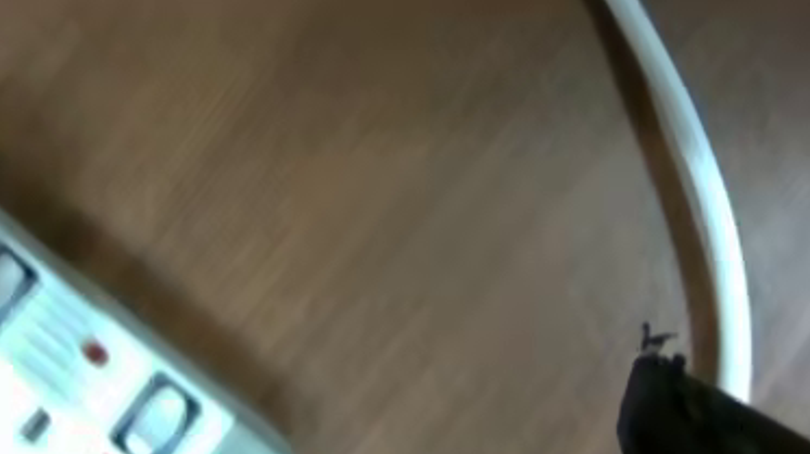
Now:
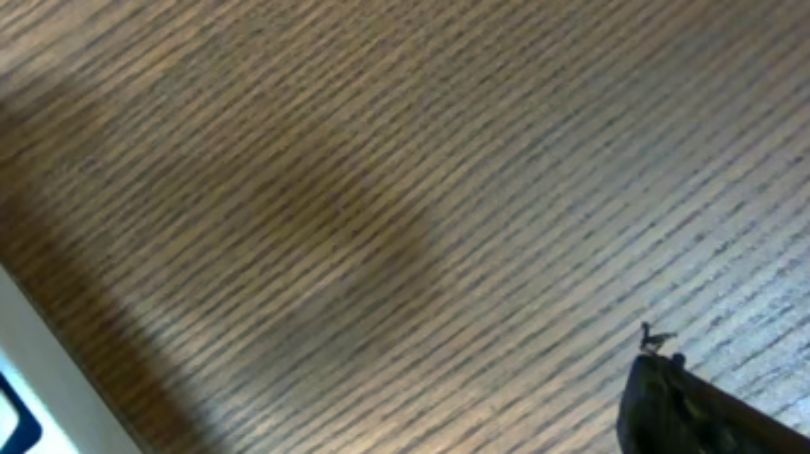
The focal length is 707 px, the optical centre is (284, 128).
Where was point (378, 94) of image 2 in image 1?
[202, 39]
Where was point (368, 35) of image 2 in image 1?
[187, 6]
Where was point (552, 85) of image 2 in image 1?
[305, 8]
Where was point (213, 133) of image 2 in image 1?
[107, 88]
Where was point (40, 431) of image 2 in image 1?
[39, 277]
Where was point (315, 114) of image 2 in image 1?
[167, 60]
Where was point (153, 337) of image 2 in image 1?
[100, 224]
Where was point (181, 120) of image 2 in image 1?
[85, 85]
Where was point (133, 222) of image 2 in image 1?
[70, 155]
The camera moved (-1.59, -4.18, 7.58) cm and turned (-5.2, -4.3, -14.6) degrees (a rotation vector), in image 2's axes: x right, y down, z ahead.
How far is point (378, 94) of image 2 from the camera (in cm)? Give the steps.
Match in image 1: (202, 39)
Lens distortion: small
Corrected for the turn = (202, 39) rotated by (5.2, 4.3, 14.6) degrees = (287, -37)
Shift in y = -37 - 94 = -131 px
Pixels from centre = -37 - 128 = -165 px
Depth = (focal length × move down - pixels from centre × move ahead) / shift = (707 × (-4.18) - (-165) × 7.58) / (-131) = (-2955.26 - (-1250.7)) / (-131) = -1704.56 / (-131) = 13.0 cm
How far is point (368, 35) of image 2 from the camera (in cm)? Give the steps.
Match in image 1: (187, 6)
Lens distortion: small
Corrected for the turn = (187, 6) rotated by (5.2, 4.3, 14.6) degrees = (281, -74)
Shift in y = -74 - 35 = -109 px
Pixels from centre = -74 - 128 = -202 px
Depth = (focal length × move down - pixels from centre × move ahead) / shift = (707 × (-4.18) - (-202) × 7.58) / (-109) = (-2955.26 - (-1531.16)) / (-109) = -1424.1 / (-109) = 13.1 cm
